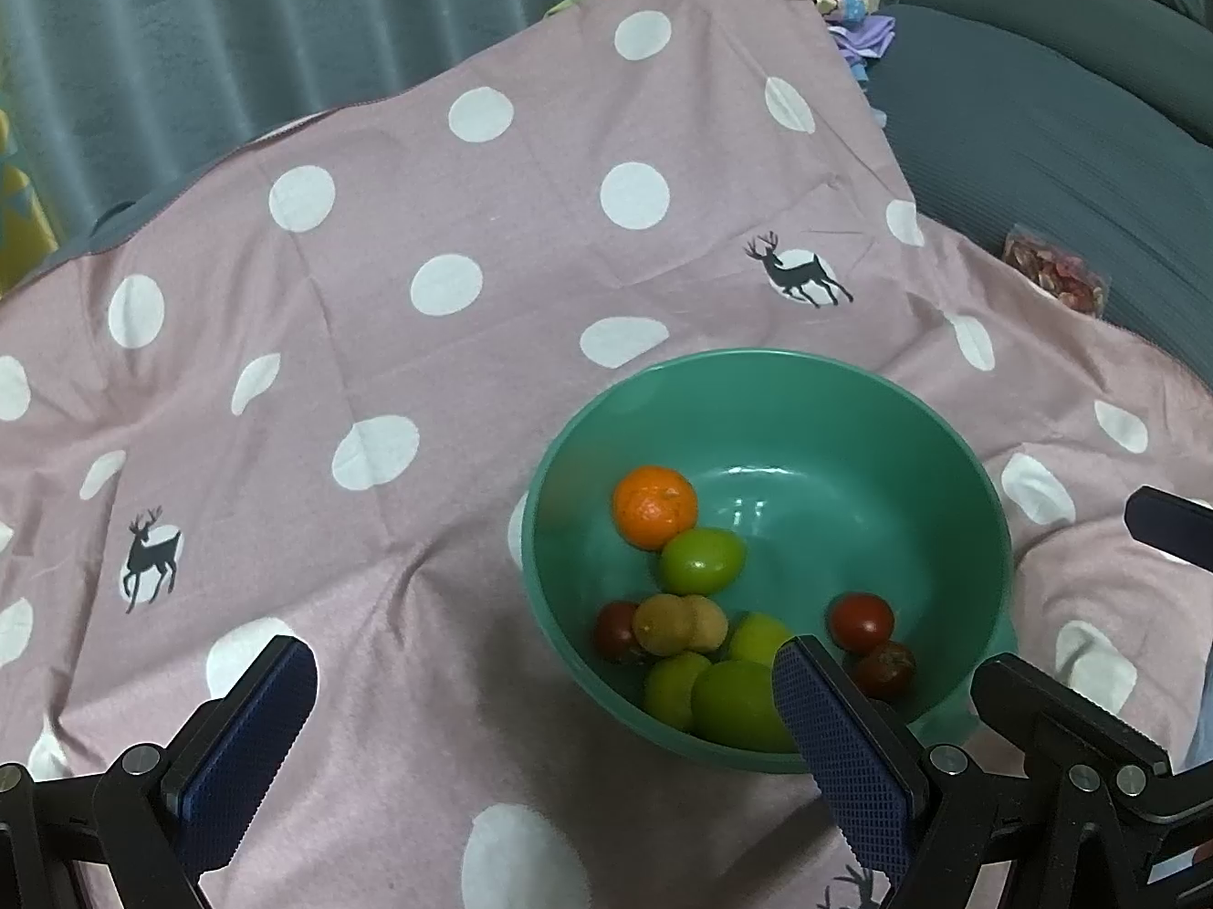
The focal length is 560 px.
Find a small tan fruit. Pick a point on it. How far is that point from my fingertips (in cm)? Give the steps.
Where the fingertips would meet: at (545, 623), depth ≈ 13.1 cm
Small tan fruit: at (660, 622), depth ≈ 22.1 cm
Ahead = object depth - fingertip depth = 22.1 - 13.1 = 9.0 cm
Right of the fingertips ≈ 4.6 cm
Down from the fingertips ≈ 2.5 cm
Total distance = √(ahead² + right² + down²) = √(9.0² + 4.6² + 2.5²) = 10.4 cm
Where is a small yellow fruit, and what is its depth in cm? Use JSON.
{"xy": [711, 627], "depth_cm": 23.1}
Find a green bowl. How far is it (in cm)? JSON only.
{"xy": [848, 486], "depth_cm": 27.6}
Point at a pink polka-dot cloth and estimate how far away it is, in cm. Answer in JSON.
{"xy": [289, 409], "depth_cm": 42.5}
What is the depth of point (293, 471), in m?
0.380
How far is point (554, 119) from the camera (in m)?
0.482
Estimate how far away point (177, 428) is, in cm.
45.6
